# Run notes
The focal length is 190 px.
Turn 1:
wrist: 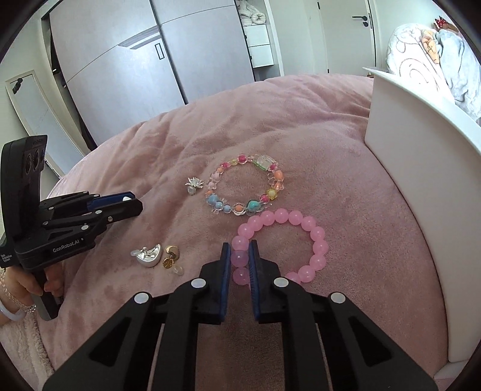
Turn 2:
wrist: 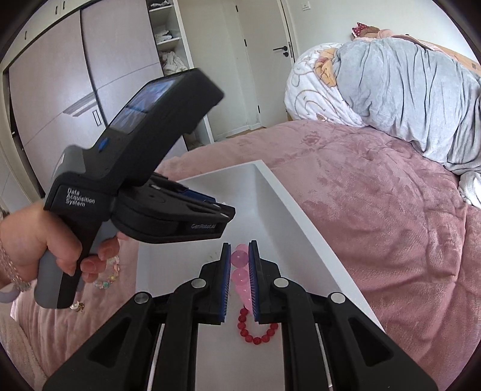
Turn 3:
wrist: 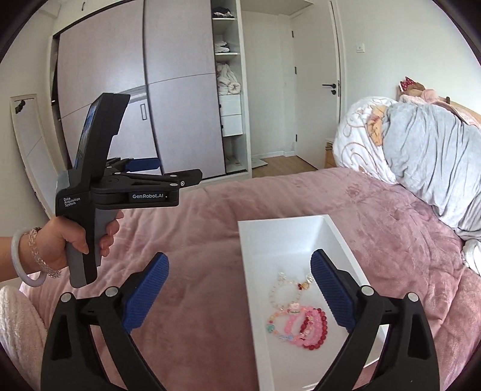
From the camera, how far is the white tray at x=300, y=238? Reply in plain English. From where the picture was taken, the white tray at x=300, y=238 is about 0.37 meters away.
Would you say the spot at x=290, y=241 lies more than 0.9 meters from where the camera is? No.
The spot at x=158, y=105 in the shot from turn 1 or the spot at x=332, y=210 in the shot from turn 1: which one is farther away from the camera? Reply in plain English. Of the spot at x=158, y=105 in the shot from turn 1 and the spot at x=332, y=210 in the shot from turn 1, the more remote from the camera is the spot at x=158, y=105 in the shot from turn 1.
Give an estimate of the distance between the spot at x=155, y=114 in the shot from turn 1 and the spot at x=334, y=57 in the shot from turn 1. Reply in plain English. The actual distance between the spot at x=155, y=114 in the shot from turn 1 and the spot at x=334, y=57 in the shot from turn 1 is close to 2.04 meters.
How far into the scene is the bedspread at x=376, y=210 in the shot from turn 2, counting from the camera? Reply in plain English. The camera's distance to the bedspread at x=376, y=210 in the shot from turn 2 comes out to 0.28 meters.
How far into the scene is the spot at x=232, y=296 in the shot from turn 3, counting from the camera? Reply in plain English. The range from the camera to the spot at x=232, y=296 in the shot from turn 3 is 0.30 meters.
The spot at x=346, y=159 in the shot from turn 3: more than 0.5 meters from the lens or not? Yes.
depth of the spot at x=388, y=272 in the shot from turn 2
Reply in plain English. The spot at x=388, y=272 in the shot from turn 2 is at a depth of 0.19 meters.
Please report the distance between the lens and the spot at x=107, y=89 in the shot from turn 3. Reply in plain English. Looking through the camera, the spot at x=107, y=89 in the shot from turn 3 is about 1.03 meters away.
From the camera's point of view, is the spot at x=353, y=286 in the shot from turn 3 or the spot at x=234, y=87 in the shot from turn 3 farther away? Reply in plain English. Between the spot at x=234, y=87 in the shot from turn 3 and the spot at x=353, y=286 in the shot from turn 3, the greater distance from the camera belongs to the spot at x=234, y=87 in the shot from turn 3.
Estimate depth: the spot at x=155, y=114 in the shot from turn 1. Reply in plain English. The spot at x=155, y=114 in the shot from turn 1 appears at a camera distance of 1.28 meters.
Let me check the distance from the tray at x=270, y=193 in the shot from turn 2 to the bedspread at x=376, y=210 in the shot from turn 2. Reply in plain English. The actual distance between the tray at x=270, y=193 in the shot from turn 2 and the bedspread at x=376, y=210 in the shot from turn 2 is close to 0.23 meters.
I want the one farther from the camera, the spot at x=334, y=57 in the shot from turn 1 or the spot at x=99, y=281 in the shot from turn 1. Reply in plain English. Comparing how far the spot at x=334, y=57 in the shot from turn 1 and the spot at x=99, y=281 in the shot from turn 1 are from the camera, the farther is the spot at x=334, y=57 in the shot from turn 1.
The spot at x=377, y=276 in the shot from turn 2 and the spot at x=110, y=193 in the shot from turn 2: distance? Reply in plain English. In the real scene, the spot at x=377, y=276 in the shot from turn 2 and the spot at x=110, y=193 in the shot from turn 2 are separated by 0.30 meters, point to point.
